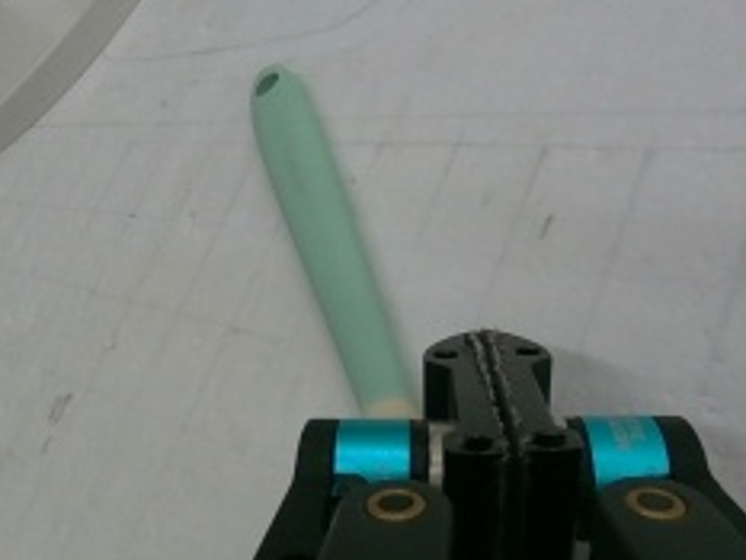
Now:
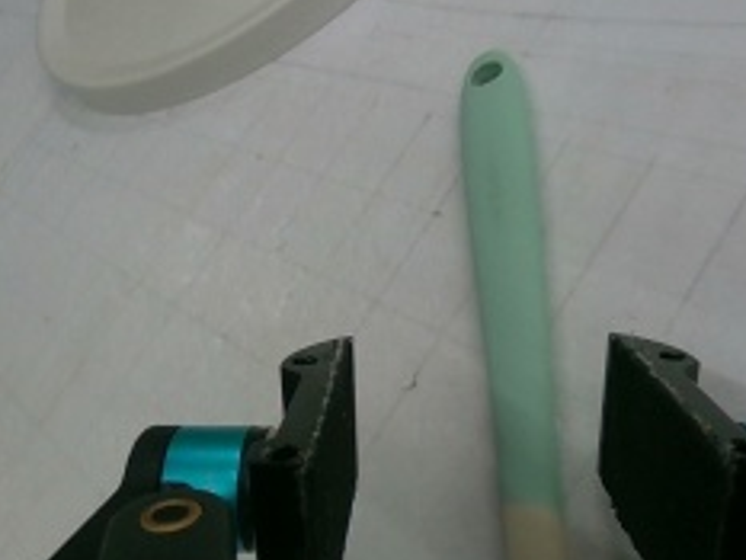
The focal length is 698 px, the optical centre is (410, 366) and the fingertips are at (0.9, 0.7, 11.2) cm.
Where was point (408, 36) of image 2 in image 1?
[121, 86]
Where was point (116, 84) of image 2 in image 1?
out of view
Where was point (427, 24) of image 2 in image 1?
[134, 74]
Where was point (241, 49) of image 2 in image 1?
[3, 120]
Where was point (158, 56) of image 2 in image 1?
out of view
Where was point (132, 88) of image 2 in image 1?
out of view
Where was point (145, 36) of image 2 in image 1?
out of view
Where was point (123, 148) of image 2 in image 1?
out of view
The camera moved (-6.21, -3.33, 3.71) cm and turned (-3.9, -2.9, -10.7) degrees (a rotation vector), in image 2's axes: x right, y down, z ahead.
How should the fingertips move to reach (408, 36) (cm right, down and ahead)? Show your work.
Match in image 1: (121, 86)
Lens distortion: small
Corrected for the turn = (121, 86) rotated by (3.9, 2.9, 10.7) degrees = (215, -12)
Shift in x = 215 - 408 = -193 px
Pixels from centre = 215 - 410 = -195 px
Depth = (focal length × move right - pixels from centre × move ahead) / shift = (698 × (-6.21) - (-195) × 3.71) / (-193) = (-4334.58 - (-723.45)) / (-193) = -3611.13 / (-193) = 18.7 cm
Right of the camera = (x - centre x) × depth / focal length = (408 - 410) × 18.7 / 698 = -0.1 cm
Down from the camera = (y - centre y) × depth / focal length = (36 - 366) × 18.7 / 698 = -8.8 cm
Offset = (right, down, depth) - fingertips = (-0.1, -8.8, 18.7) - (0.9, 0.7, 11.2) = (-1.0, -9.5, 7.5) cm
Between the fingers? no
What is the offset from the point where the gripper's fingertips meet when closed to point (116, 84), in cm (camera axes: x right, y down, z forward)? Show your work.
Match in image 1: out of view, so can't triangulate
Depth ≈ 22.8 cm
Right of the camera = (x - centre x) × depth / focal length = (116 - 410) × 22.8 / 698 = -9.6 cm
Down from the camera = (y - centre y) × depth / focal length = (84 - 366) × 22.8 / 698 = -9.2 cm
Offset = (right, down, depth) - fingertips = (-9.6, -9.2, 22.8) - (0.9, 0.7, 11.2) = (-10.5, -9.9, 11.6) cm
Between the fingers? no
